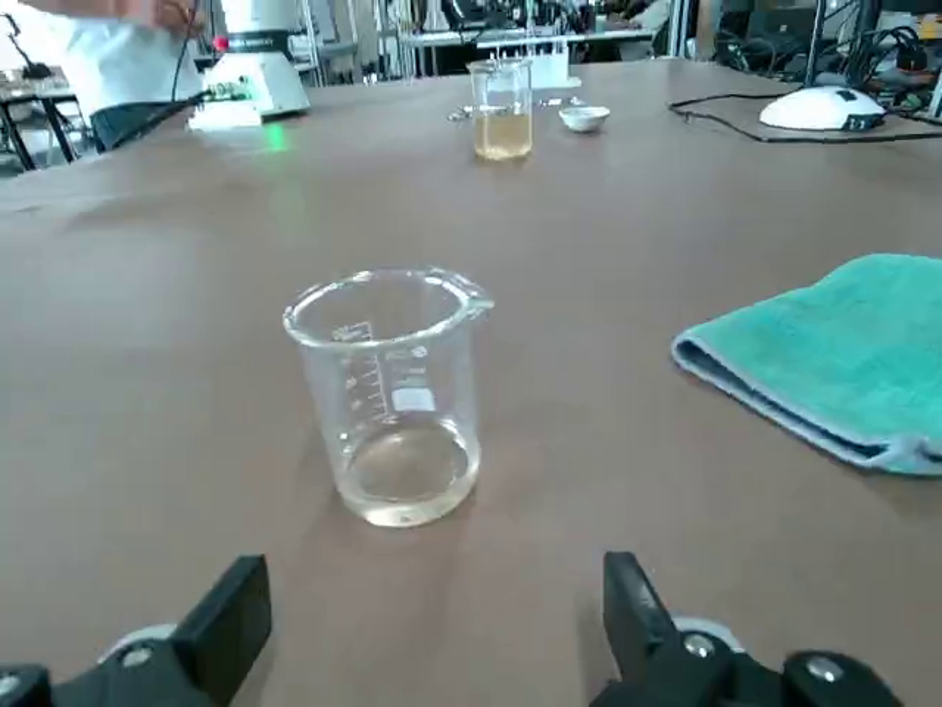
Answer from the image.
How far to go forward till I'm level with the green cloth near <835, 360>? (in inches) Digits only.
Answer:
3.6
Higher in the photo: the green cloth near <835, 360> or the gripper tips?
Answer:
the green cloth near <835, 360>
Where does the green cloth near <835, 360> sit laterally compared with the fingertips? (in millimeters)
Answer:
right by 162
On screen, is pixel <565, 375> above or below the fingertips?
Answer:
above
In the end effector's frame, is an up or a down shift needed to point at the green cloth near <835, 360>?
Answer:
up
